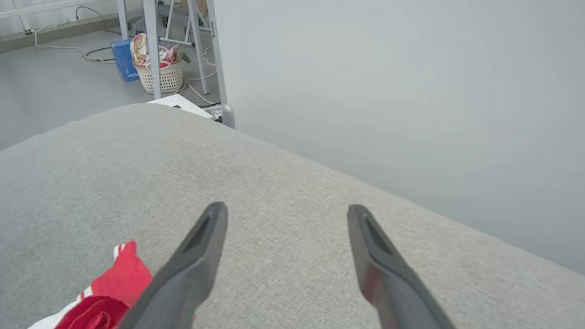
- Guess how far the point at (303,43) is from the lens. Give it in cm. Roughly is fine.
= 62
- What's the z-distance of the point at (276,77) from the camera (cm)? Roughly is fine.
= 71
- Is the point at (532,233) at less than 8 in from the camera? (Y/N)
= N
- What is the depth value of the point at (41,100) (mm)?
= 1675
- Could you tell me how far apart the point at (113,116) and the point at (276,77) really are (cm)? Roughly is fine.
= 35
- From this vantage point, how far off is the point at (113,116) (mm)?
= 573
